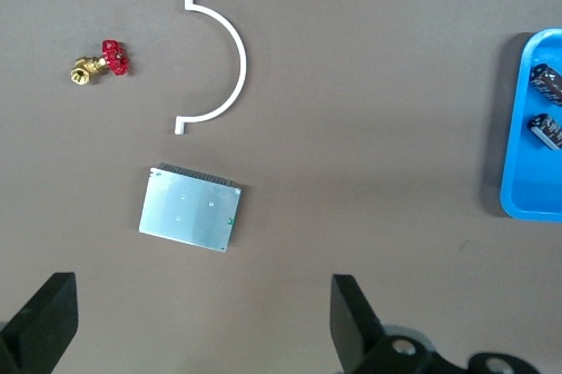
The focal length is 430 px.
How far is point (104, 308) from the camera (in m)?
0.682
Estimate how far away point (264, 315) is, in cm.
67.1
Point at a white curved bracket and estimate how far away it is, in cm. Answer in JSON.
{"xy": [190, 7], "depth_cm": 58.2}
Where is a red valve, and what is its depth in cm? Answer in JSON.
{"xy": [114, 52], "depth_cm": 58.3}
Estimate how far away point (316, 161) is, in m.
0.629
